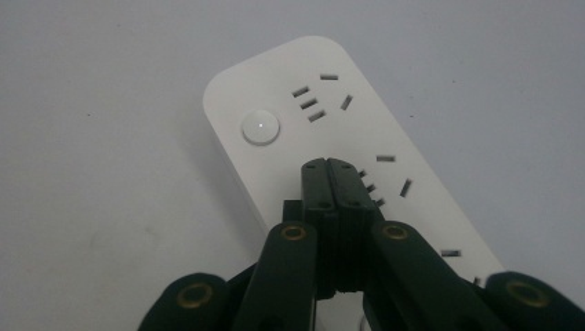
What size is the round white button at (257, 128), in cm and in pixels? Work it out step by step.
Real span ≈ 1.4 cm
Endpoints: (242, 128), (279, 128)
Apparent span = 279 − 242 = 37 px
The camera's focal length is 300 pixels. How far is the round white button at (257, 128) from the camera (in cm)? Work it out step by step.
Depth = focal length × real span / apparent span = 300 × 1.4 / 37 = 11.4 cm
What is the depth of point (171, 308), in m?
0.05
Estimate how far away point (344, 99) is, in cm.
12.5
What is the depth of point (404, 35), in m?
0.18
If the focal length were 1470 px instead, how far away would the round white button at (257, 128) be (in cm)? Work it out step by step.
Depth = focal length × real span / apparent span = 1470 × 1.4 / 37 = 55.6 cm
